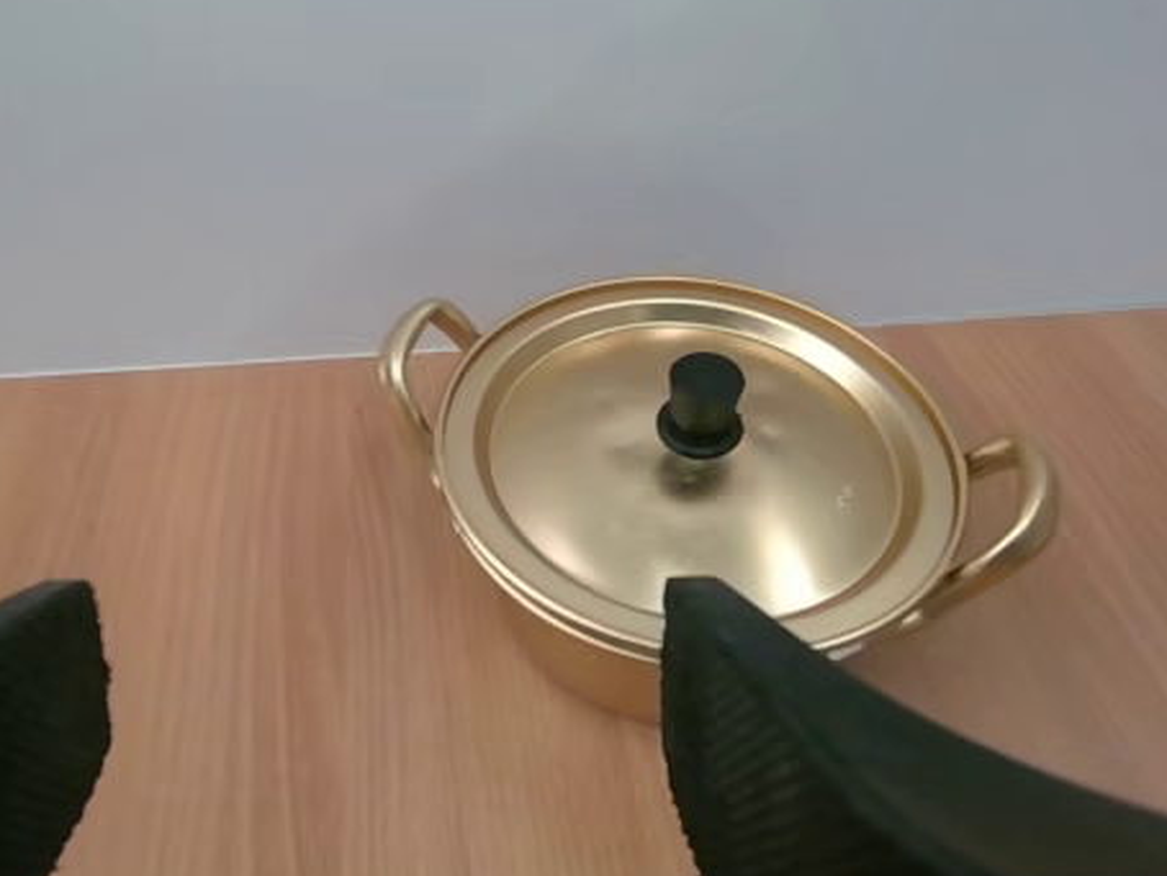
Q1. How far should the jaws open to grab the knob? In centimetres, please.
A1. 2.3

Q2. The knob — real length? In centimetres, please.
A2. 3.4

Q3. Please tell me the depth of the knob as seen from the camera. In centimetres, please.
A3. 30.8

